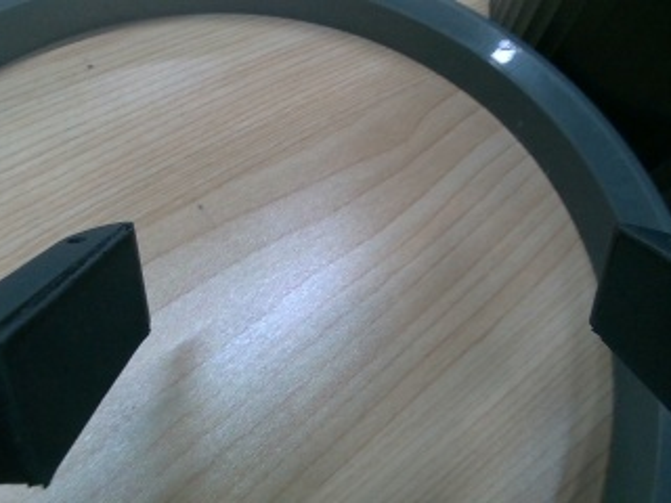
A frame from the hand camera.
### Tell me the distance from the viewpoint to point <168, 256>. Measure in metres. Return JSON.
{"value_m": 0.132}

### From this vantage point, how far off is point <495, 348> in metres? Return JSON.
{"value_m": 0.132}

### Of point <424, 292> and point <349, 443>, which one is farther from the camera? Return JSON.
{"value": "point <424, 292>"}

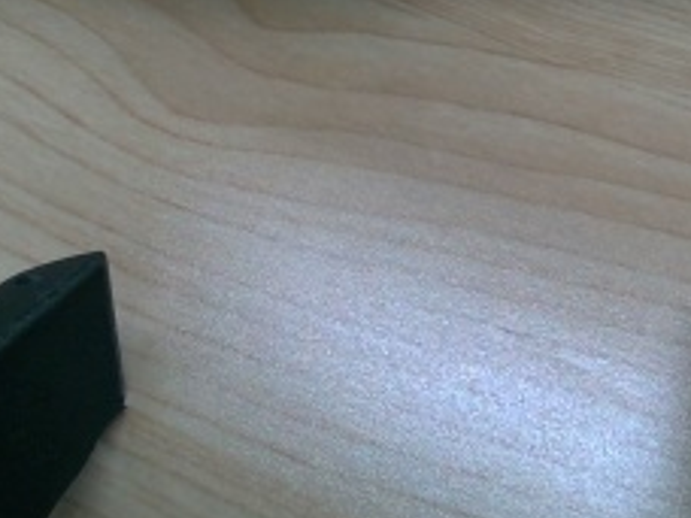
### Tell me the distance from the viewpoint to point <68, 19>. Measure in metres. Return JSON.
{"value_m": 0.135}

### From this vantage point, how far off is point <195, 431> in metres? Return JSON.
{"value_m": 0.103}

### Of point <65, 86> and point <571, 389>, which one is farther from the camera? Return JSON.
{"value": "point <65, 86>"}

